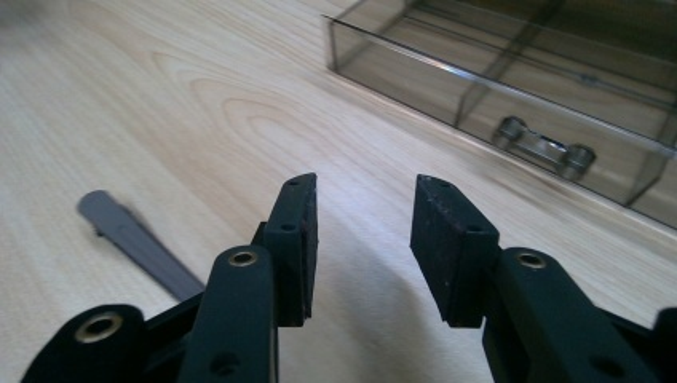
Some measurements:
For the point at [206, 176] versus the point at [321, 363], closer to the camera is the point at [321, 363].
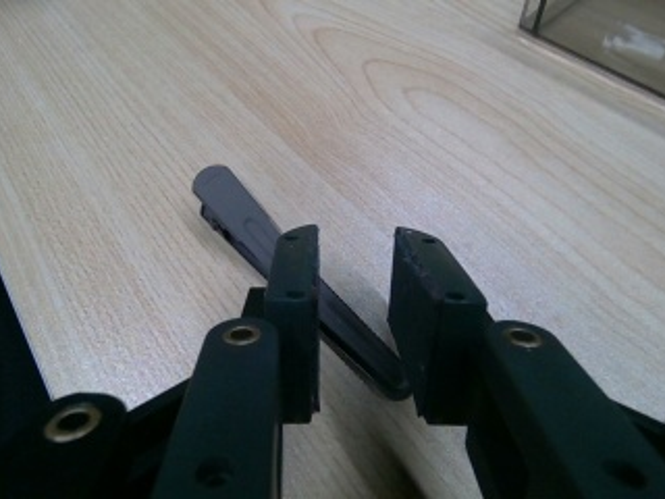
For the point at [34, 111] versus the point at [449, 238], closer to the camera is the point at [449, 238].
